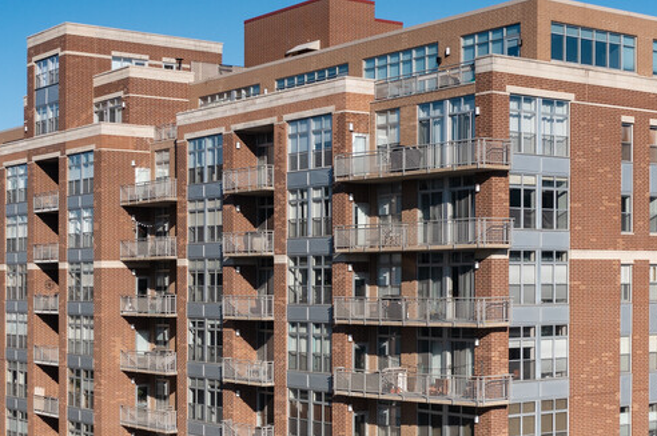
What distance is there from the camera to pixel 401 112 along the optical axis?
155ft

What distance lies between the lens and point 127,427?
61276 millimetres

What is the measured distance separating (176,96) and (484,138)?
86.4 feet

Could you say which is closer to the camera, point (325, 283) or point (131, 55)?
point (325, 283)

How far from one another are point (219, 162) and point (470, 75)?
51.1ft

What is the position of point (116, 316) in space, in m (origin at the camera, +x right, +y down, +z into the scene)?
(-11.56, 5.39, 62.07)

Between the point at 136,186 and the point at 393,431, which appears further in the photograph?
the point at 136,186

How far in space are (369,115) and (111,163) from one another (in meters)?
19.2

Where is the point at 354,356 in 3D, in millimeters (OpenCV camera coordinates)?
(1102, 5886, 48032)

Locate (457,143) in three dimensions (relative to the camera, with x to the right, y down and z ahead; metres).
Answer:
(4.88, -2.81, 43.51)

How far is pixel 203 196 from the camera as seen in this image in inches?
2223

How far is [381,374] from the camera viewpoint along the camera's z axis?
45632mm

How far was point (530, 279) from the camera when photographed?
4358 cm

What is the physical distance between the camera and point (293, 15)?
60167 millimetres

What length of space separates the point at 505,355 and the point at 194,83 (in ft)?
97.1

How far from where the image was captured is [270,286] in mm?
53614

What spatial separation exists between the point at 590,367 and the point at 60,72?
38.4m

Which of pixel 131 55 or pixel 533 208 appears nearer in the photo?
pixel 533 208

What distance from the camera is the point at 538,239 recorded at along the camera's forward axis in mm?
43712

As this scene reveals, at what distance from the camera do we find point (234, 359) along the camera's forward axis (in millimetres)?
53880

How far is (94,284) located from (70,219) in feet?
15.1
